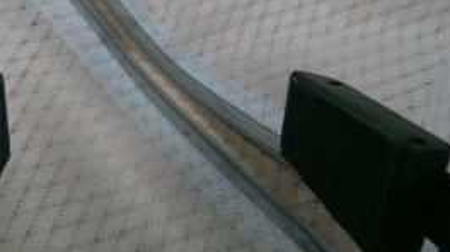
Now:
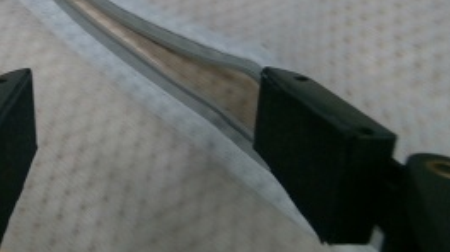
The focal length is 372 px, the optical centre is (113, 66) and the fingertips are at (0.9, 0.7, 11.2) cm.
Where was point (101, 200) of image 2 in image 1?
out of view
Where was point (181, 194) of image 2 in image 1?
out of view
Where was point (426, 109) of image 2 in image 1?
out of view
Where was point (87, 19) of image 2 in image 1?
[152, 86]
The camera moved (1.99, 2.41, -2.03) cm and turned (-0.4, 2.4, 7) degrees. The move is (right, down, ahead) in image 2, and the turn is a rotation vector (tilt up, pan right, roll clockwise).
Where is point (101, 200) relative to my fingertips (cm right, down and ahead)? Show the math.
Same point in image 1: out of view, so can't triangulate
Depth ≈ 12.1 cm
Right of the camera = (x - centre x) × depth / focal length = (101 - 113) × 12.1 / 372 = -0.4 cm
Down from the camera = (y - centre y) × depth / focal length = (200 - 66) × 12.1 / 372 = 4.4 cm
From the fingertips = (right, down, depth) - fingertips = (-0.4, 4.4, 12.1) - (0.9, 0.7, 11.2) = (-1.3, 3.7, 0.9) cm
Between the fingers? no
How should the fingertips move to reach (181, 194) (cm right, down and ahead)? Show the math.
Same point in image 1: out of view, so can't triangulate
Depth ≈ 11.9 cm
Right of the camera = (x - centre x) × depth / focal length = (181 - 113) × 11.9 / 372 = 2.2 cm
Down from the camera = (y - centre y) × depth / focal length = (194 - 66) × 11.9 / 372 = 4.1 cm
From the fingertips = (right, down, depth) - fingertips = (2.2, 4.1, 11.9) - (0.9, 0.7, 11.2) = (1.3, 3.4, 0.7) cm
Between the fingers? no
